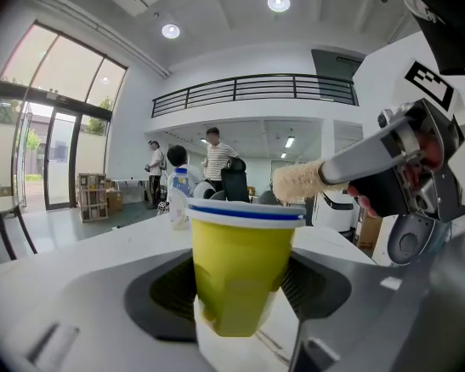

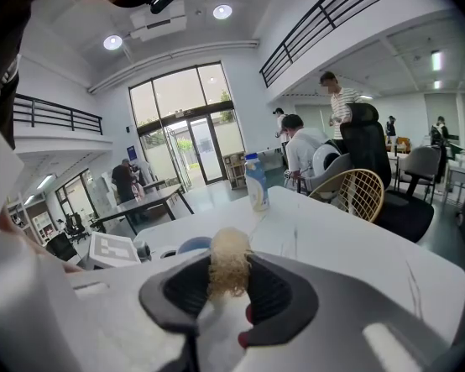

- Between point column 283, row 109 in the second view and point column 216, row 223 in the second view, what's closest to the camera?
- Point column 216, row 223 in the second view
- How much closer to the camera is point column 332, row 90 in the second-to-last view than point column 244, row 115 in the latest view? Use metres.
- 1.79 meters
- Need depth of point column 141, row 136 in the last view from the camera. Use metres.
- 3.87 meters
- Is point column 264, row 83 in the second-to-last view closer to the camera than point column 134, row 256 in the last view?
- No
